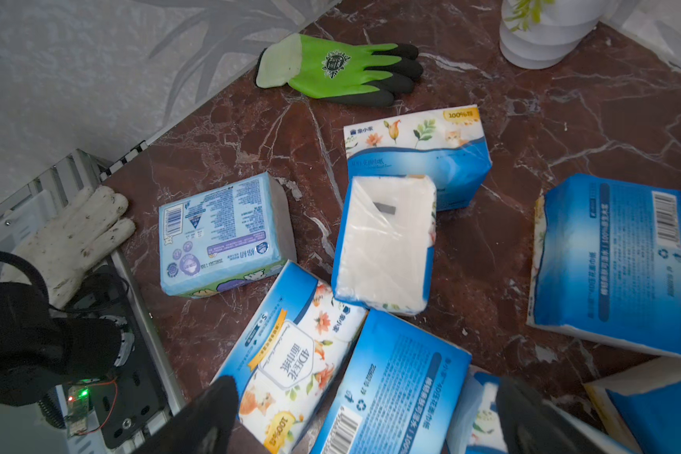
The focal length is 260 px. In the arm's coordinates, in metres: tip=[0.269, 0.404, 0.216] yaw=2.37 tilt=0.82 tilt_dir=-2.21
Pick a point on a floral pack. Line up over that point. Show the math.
Floral pack: pixel (283, 361)
Where the gripper would land: (388, 360)
Gap right in the picture: about -0.090 m
Gap up in the picture: about -0.002 m
Picture right, in the arm's axes = (cos(yaw), sin(yaw)) = (cos(2.37), sin(2.37)) = (-0.717, 0.697)
Picture up, in the arm's axes = (-sin(yaw), cos(yaw)) = (-0.697, -0.717)
Move = gap right * picture right + gap up * picture up = -0.090 * (-0.717, 0.697) + (-0.002) * (-0.697, -0.717) = (0.066, -0.061) m
New position = tip + move = (0.269, 0.404) + (0.066, -0.061) = (0.335, 0.343) m
Distance to move = sqrt(0.066^2 + (-0.061)^2) = 0.090 m
Lined up before the move (within 0.02 m)? 0.090 >= 0.02, so no
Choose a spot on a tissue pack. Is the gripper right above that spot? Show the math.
Tissue pack: pixel (226, 231)
Where the gripper would land: (388, 360)
Gap right in the picture: about -0.171 m
Gap up in the picture: about 0.116 m
Picture right, in the arm's axes = (cos(yaw), sin(yaw)) = (cos(2.37), sin(2.37)) = (-0.717, 0.697)
Picture up, in the arm's axes = (-sin(yaw), cos(yaw)) = (-0.697, -0.717)
Move = gap right * picture right + gap up * picture up = -0.171 * (-0.717, 0.697) + 0.116 * (-0.697, -0.717) = (0.042, -0.202) m
New position = tip + move = (0.269, 0.404) + (0.042, -0.202) = (0.311, 0.202) m
Distance to move = sqrt(0.042^2 + (-0.202)^2) = 0.206 m
Lined up (within 0.02 m)? 0.206 >= 0.02, so no
